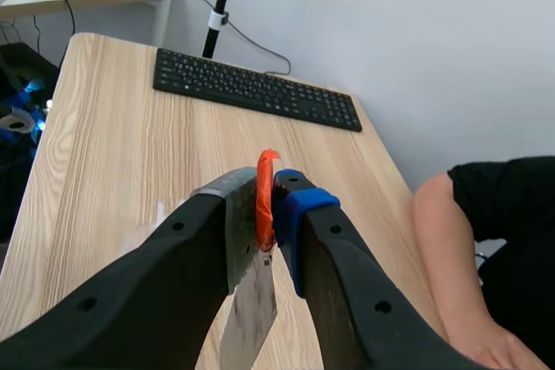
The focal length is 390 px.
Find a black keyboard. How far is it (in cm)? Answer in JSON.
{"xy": [181, 74], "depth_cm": 69.7}
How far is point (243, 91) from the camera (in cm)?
74.0
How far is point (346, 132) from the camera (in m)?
0.805
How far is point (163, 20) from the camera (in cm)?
104.1
